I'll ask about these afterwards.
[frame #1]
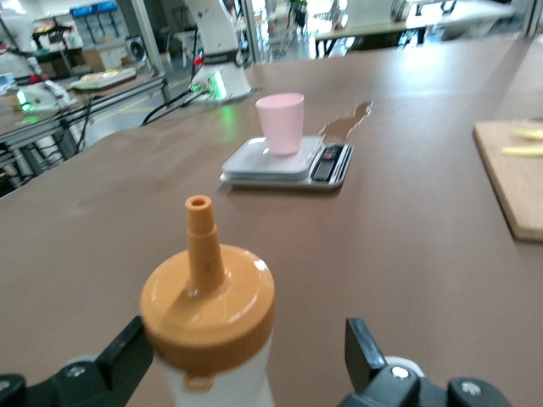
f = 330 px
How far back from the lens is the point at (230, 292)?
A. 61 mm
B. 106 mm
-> B
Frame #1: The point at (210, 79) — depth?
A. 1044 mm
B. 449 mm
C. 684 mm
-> A
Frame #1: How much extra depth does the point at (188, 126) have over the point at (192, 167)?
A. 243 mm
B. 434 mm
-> A
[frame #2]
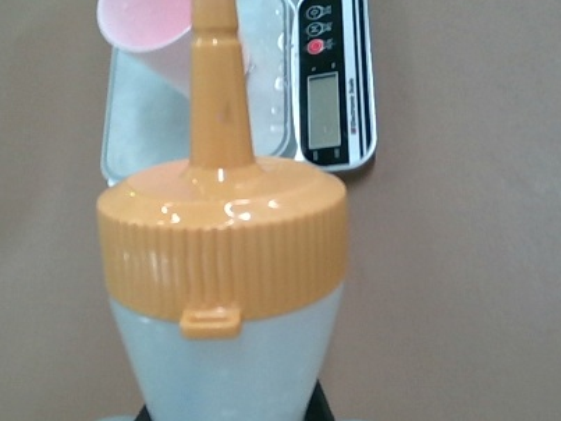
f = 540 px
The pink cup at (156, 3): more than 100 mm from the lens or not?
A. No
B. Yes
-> B
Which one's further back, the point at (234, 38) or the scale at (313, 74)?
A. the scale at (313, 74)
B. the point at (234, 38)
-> A
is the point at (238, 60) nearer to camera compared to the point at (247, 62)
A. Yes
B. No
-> A
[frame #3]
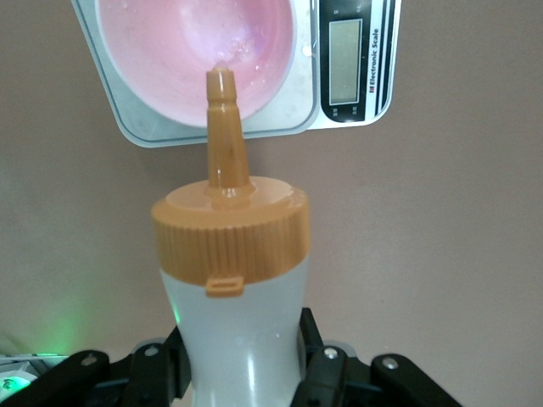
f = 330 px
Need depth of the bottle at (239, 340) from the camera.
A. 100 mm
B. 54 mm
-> A
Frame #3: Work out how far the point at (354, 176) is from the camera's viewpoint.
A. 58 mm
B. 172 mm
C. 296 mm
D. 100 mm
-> C
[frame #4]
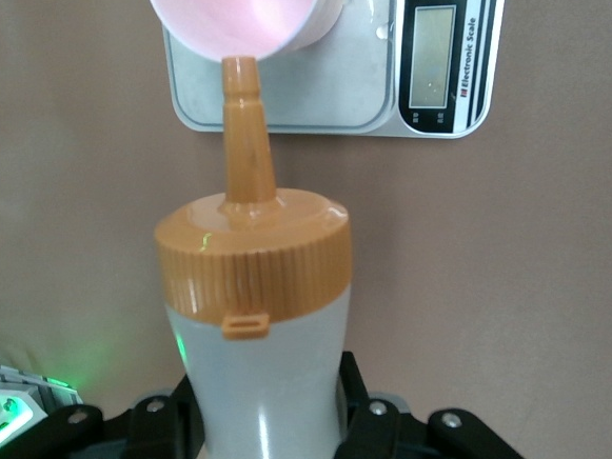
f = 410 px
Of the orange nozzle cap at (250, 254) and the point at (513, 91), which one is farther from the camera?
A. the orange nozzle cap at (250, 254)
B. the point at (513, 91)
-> B
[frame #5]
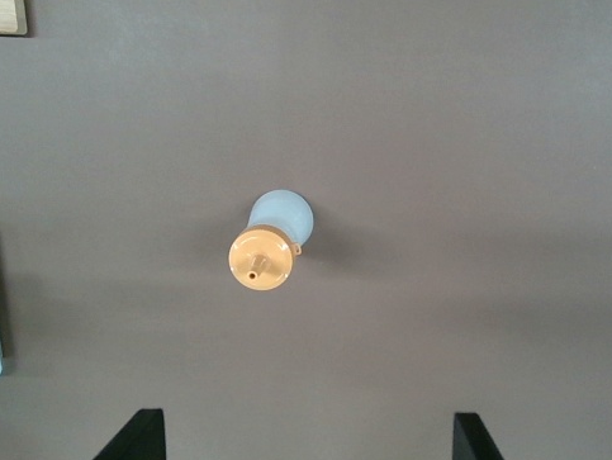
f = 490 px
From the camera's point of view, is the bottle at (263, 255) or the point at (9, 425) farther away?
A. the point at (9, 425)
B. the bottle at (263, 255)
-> A
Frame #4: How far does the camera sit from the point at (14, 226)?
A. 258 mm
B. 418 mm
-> B
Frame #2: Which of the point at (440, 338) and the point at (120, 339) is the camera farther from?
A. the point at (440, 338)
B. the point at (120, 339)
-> B
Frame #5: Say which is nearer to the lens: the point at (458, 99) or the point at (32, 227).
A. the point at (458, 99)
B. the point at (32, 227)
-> A
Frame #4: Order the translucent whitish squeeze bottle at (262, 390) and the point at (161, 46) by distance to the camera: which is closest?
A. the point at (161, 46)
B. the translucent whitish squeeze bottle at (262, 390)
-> B
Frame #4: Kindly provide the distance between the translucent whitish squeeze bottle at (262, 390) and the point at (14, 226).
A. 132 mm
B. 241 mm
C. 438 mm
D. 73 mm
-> C
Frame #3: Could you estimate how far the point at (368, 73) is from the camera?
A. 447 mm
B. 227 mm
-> B
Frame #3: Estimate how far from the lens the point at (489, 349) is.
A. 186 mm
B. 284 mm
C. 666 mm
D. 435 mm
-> D
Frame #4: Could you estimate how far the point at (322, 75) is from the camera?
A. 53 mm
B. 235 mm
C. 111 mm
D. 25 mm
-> B
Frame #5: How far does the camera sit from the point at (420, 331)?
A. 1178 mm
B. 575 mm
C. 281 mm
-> B
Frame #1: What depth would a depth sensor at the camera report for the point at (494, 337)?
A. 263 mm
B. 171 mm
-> A
